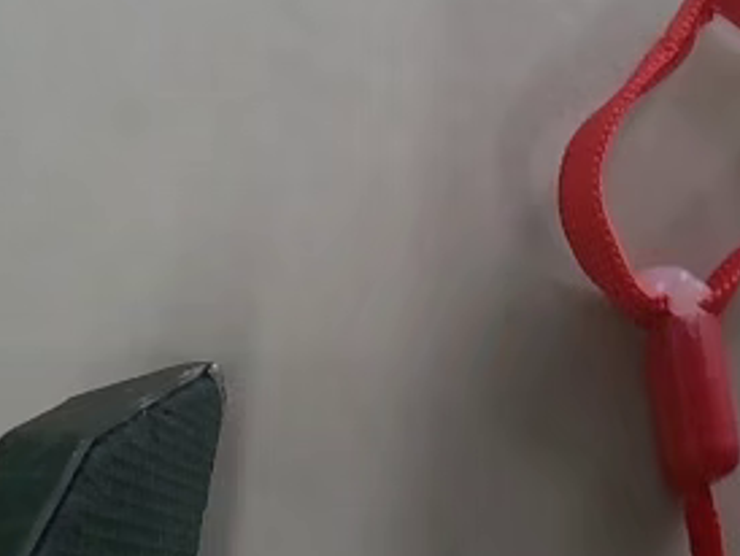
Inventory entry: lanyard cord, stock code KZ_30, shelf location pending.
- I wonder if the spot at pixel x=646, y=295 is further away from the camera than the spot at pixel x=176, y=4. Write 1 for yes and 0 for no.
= 0
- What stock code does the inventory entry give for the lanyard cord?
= The stock code given for the lanyard cord is KZ_30.
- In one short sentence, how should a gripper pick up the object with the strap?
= Grip it gently around its solid cylindrical part, keeping the loose strap from snagging.
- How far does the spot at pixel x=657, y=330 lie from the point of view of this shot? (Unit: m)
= 0.109
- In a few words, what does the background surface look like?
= A plain, smooth greyish surface
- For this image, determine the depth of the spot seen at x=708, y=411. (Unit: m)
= 0.103
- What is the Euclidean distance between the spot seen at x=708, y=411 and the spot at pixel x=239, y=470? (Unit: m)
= 0.047
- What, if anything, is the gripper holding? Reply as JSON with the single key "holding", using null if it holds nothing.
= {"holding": null}
